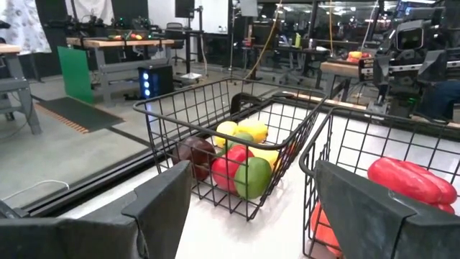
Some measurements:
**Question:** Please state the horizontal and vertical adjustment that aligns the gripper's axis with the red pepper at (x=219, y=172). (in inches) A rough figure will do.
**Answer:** 1 left / 4 down

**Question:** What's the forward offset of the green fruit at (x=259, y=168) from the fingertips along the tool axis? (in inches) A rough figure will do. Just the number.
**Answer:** 7

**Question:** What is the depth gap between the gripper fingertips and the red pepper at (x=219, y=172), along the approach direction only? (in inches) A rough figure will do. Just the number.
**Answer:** 7

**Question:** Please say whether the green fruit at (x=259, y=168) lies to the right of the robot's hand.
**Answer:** Yes

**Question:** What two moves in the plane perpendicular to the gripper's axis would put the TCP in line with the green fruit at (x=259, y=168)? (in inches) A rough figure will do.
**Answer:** 1 right / 4 down

